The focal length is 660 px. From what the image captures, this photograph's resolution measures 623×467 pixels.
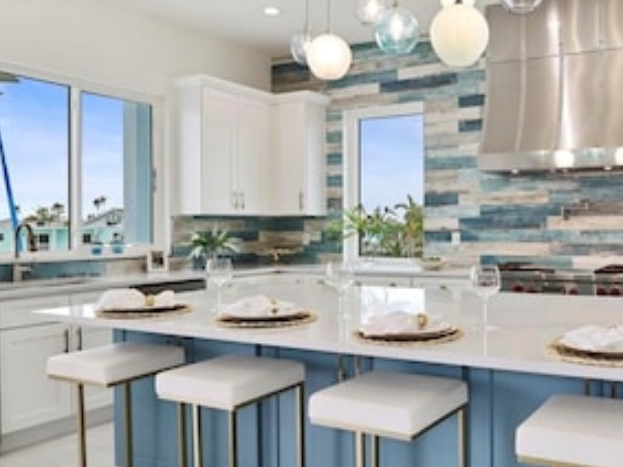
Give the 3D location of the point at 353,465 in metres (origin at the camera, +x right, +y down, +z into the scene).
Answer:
(0.17, 0.85, 2.44)

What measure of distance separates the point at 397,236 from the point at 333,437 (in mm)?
3298

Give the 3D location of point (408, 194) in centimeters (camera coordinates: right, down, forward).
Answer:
(85, -33, 562)

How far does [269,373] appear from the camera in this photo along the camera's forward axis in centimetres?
241

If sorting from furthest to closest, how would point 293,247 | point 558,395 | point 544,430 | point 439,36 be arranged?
1. point 293,247
2. point 439,36
3. point 558,395
4. point 544,430

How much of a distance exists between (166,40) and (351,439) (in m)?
3.97

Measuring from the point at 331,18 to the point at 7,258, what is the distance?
2759mm

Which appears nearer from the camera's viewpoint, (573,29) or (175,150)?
(573,29)

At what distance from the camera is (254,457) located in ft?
9.04

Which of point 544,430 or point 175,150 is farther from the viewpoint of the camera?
point 175,150

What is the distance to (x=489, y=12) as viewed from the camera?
4646mm

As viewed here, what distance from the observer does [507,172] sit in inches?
189

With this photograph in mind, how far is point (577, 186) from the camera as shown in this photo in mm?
4567

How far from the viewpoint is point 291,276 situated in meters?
5.61

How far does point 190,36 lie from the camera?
18.7 feet

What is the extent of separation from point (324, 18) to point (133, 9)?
136cm

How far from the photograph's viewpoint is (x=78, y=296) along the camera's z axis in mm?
4232

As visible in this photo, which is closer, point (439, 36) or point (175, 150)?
point (439, 36)

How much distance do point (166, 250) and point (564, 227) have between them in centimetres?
306

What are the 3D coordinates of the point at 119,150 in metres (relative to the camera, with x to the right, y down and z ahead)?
(-1.35, -0.61, 5.37)

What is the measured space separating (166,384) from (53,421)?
209 centimetres

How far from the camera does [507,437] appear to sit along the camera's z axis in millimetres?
2069

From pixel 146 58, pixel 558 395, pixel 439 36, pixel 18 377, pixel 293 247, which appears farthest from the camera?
pixel 293 247
